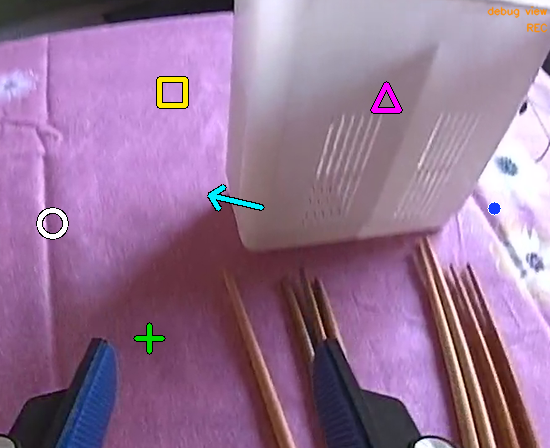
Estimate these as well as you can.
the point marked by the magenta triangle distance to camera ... 20.4 cm
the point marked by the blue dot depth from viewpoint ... 32.6 cm
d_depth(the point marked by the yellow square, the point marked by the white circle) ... 8.4 cm
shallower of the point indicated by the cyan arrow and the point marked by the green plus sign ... the point marked by the green plus sign
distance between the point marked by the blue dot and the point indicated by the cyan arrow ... 18.9 cm
